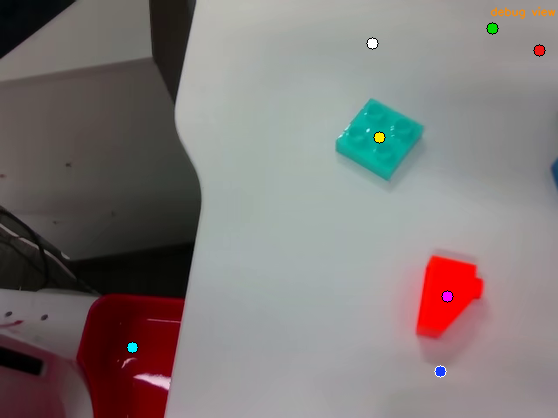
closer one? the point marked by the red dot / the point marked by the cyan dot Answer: the point marked by the red dot
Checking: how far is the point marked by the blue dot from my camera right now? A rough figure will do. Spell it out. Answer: two hundred eighteen millimetres
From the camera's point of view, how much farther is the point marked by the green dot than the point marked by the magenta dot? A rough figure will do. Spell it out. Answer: seventy millimetres
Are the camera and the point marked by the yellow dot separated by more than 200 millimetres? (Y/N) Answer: Y
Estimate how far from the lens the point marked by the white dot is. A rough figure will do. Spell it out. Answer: two hundred ninety-one millimetres
